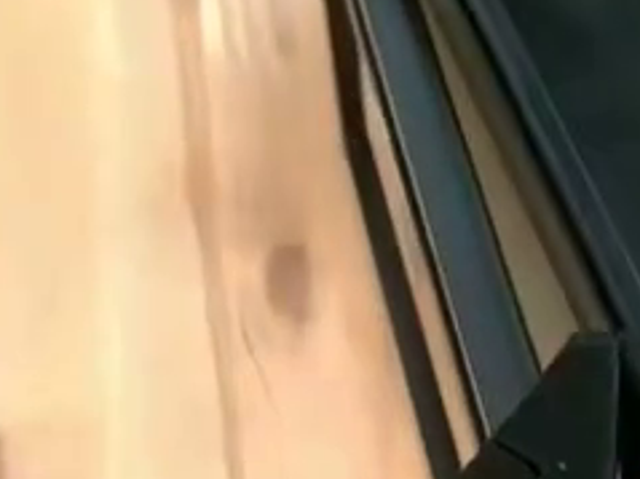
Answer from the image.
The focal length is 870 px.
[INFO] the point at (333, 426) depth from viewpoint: 32.5 centimeters.
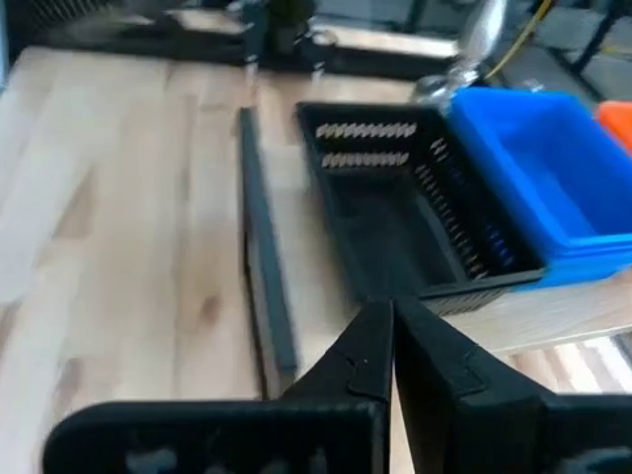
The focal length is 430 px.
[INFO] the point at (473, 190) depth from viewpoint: 28.2 centimeters.
